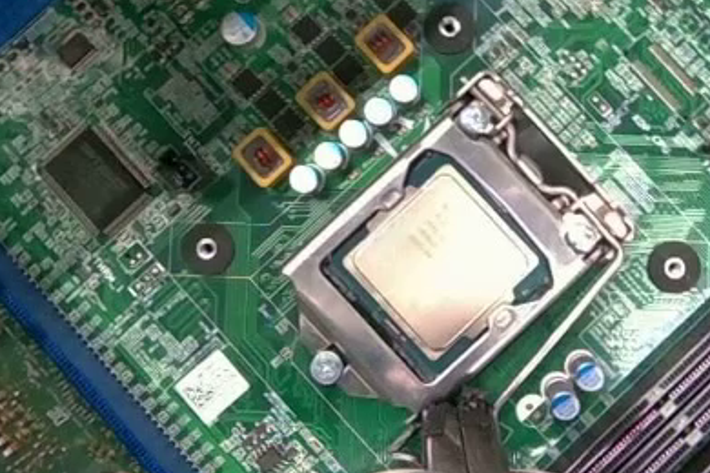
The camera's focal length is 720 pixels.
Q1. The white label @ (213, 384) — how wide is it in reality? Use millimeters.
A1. Best guess: 13 millimeters.

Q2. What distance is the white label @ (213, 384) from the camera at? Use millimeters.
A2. Its depth is about 162 millimeters.

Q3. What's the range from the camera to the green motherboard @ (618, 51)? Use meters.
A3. Approximately 0.168 meters.

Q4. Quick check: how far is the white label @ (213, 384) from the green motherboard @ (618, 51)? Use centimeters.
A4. They're about 12.0 centimeters apart.

